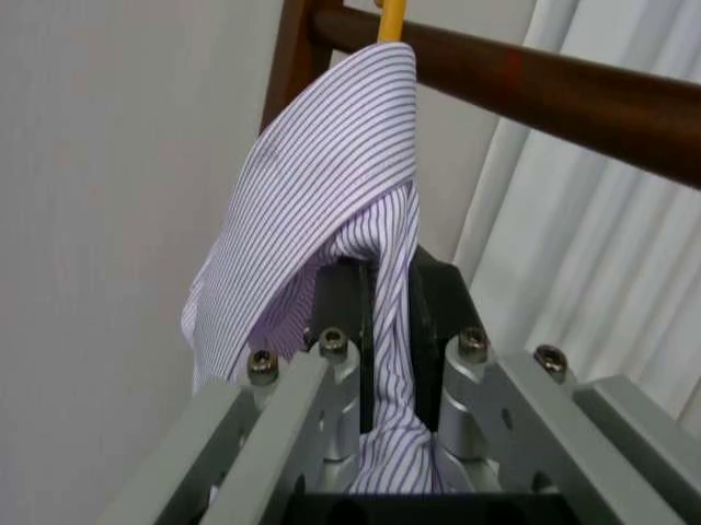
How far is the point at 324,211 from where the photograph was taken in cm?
12.9
